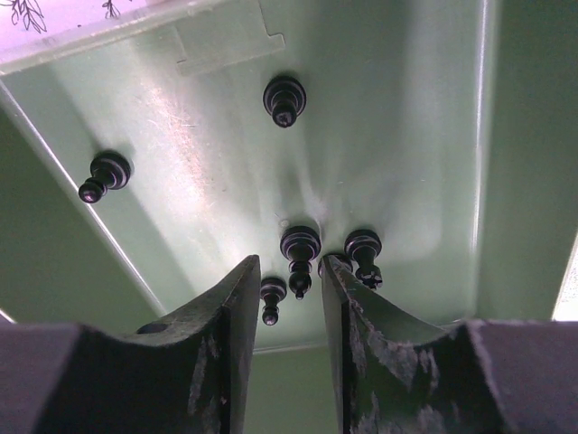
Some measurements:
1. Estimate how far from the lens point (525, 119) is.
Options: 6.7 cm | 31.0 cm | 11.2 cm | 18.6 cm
11.2 cm
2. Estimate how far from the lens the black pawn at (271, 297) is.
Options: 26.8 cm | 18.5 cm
18.5 cm
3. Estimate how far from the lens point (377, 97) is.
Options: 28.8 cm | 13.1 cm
13.1 cm
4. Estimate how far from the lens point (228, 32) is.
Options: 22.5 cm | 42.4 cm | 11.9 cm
11.9 cm
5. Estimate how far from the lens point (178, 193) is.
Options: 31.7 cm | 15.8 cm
15.8 cm
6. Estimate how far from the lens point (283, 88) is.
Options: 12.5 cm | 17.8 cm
12.5 cm
